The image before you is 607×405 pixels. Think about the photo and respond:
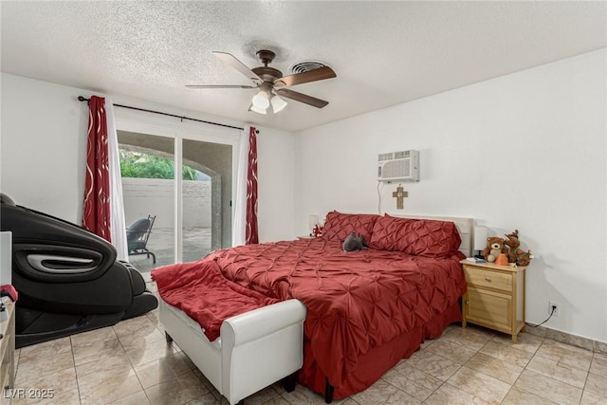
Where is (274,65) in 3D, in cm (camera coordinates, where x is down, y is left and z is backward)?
(-124, 26, -271)

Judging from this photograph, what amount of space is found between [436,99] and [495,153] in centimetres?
92

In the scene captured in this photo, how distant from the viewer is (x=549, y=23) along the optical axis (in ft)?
6.75

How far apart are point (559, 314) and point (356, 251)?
71.5 inches

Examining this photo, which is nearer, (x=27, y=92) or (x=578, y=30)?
(x=578, y=30)

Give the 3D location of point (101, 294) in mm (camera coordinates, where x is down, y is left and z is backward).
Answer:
(843, 1846, -2732)

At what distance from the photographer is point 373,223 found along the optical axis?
12.0 feet

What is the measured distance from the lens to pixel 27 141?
3084 mm

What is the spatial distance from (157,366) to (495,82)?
3.88 m

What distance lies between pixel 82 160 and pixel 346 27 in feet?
10.5

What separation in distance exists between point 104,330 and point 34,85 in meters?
2.62

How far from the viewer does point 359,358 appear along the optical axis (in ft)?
5.97

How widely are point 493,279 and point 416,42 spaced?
6.88 feet

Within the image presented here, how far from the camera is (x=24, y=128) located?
3066mm

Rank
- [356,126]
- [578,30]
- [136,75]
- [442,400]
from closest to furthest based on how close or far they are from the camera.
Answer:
[442,400] → [578,30] → [136,75] → [356,126]

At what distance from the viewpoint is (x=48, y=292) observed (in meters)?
2.47

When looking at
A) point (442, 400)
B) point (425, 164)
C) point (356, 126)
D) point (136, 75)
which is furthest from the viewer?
point (356, 126)

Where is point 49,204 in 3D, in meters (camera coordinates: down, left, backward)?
(0.02, 2.73, -3.21)

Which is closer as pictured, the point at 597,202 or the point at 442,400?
the point at 442,400

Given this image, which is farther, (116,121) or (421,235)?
(116,121)

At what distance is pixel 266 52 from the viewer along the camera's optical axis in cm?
242

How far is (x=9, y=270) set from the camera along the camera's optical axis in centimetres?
158

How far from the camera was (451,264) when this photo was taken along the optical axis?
2.71 metres
